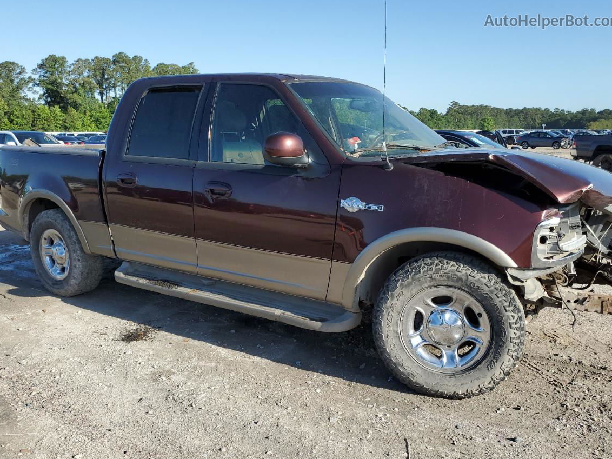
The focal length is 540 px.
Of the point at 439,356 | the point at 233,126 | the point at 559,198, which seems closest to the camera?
the point at 559,198

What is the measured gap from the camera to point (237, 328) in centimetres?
467

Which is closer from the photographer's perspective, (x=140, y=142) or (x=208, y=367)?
(x=208, y=367)

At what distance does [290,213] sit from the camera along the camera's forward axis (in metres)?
3.77

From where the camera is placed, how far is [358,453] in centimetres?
287

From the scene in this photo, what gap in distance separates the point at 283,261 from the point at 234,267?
49cm

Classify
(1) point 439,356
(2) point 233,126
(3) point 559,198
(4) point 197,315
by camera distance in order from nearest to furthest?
(3) point 559,198, (1) point 439,356, (2) point 233,126, (4) point 197,315

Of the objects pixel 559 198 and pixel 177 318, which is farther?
pixel 177 318

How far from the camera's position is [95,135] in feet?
96.7

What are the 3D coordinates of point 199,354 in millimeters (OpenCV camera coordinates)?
(-811, 958, 4140)

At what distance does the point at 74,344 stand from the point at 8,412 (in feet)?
3.44

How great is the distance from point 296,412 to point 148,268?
222 centimetres

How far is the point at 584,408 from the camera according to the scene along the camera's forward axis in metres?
3.24

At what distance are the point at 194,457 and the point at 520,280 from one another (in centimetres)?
212

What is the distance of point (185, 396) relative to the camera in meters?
3.51

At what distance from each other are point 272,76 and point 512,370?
2730 millimetres

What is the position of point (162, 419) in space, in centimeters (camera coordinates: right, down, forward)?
(-86, 114, 324)

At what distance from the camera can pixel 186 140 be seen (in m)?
4.44

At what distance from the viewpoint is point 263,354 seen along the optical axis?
13.6ft

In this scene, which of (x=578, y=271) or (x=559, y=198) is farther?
(x=578, y=271)

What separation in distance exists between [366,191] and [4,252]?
20.0 ft

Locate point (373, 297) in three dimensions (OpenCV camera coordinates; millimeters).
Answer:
(477, 479, 3798)

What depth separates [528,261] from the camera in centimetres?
313
